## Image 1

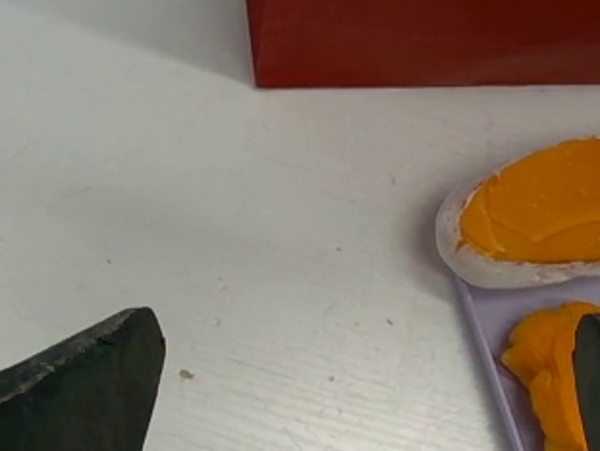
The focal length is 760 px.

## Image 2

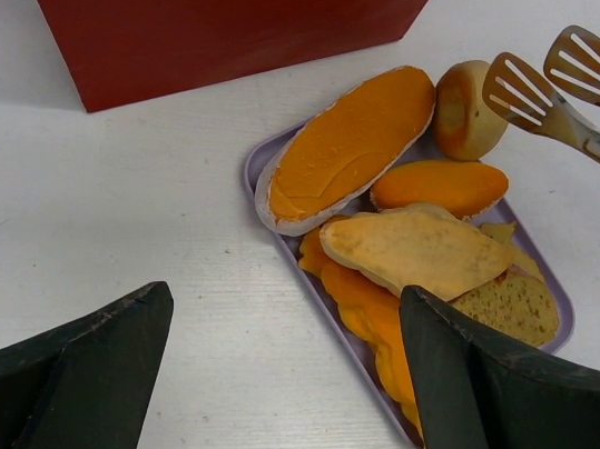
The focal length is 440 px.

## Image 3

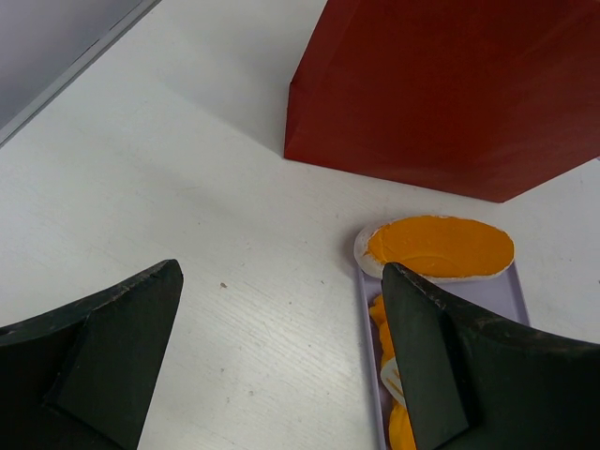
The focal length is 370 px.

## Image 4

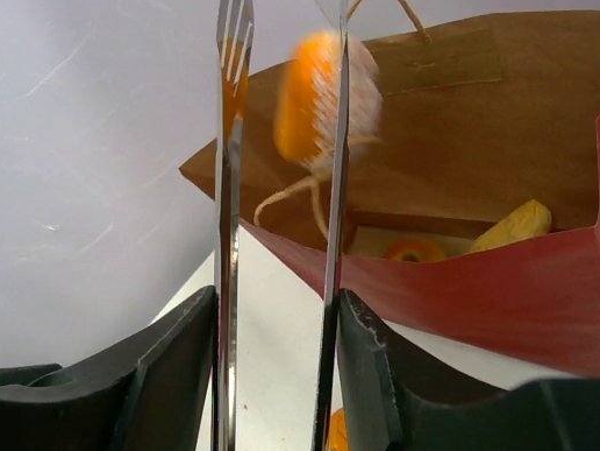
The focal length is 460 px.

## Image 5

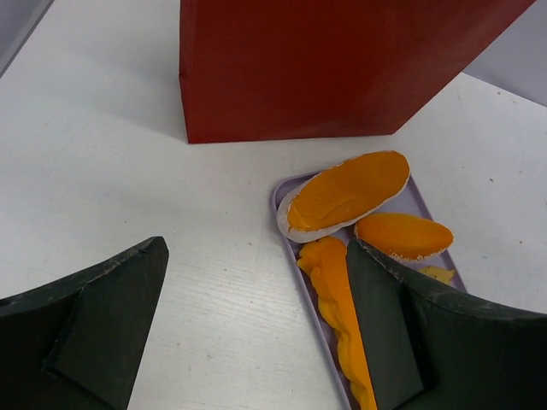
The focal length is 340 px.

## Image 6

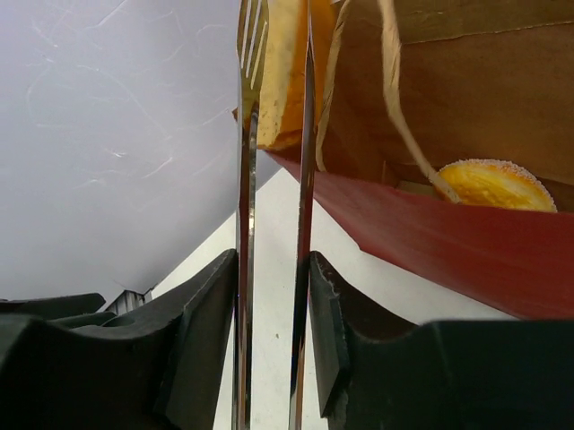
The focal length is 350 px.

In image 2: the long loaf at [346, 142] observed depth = 14 inches
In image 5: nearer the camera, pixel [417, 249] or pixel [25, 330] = Pixel [25, 330]
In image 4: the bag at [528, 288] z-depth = 10 inches
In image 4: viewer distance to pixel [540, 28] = 10 inches
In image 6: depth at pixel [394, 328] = 3 inches
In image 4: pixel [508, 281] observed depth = 10 inches
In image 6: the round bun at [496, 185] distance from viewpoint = 13 inches
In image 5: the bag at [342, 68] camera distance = 14 inches
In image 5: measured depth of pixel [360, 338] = 14 inches
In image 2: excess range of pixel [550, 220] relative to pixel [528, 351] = 15 inches
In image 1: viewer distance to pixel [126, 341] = 5 inches
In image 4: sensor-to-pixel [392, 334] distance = 4 inches
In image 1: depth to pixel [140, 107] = 17 inches
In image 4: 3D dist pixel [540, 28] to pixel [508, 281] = 6 inches
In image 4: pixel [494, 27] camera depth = 11 inches
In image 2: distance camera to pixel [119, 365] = 4 inches
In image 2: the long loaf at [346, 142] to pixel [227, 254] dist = 5 inches
